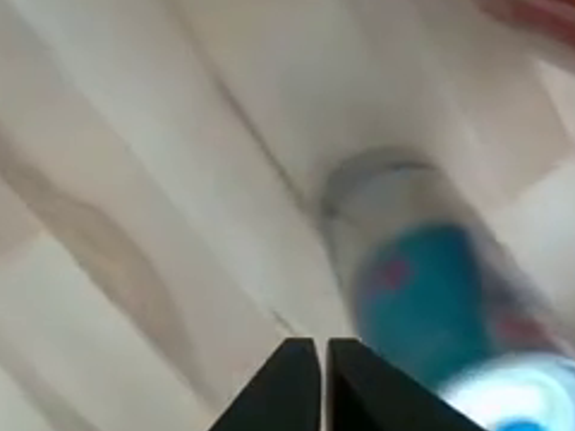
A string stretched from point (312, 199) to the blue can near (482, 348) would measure 13 centimetres.
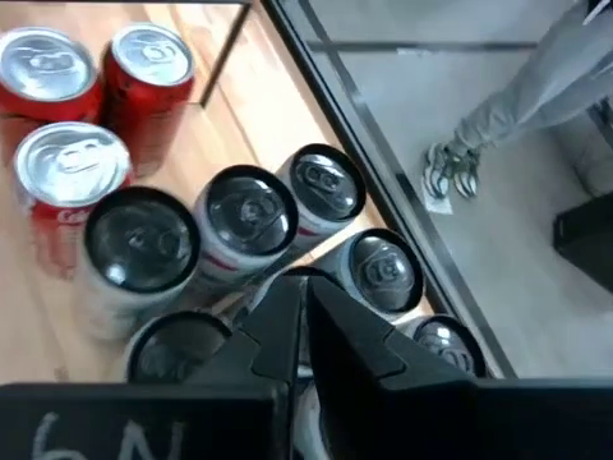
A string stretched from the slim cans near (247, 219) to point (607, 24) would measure 156 centimetres.
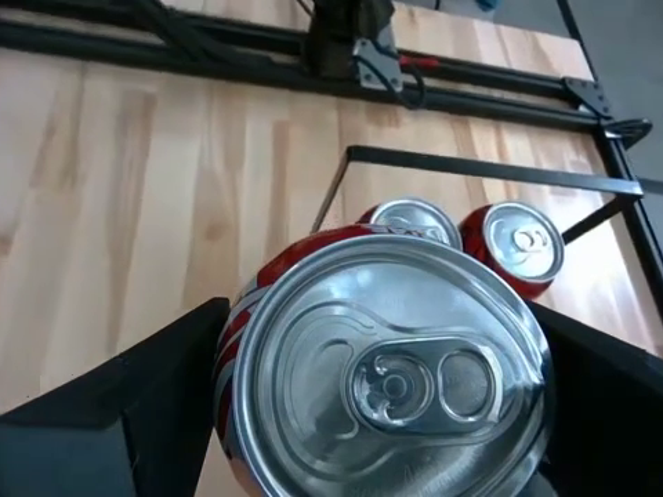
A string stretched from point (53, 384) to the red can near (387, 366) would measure 32 centimetres.
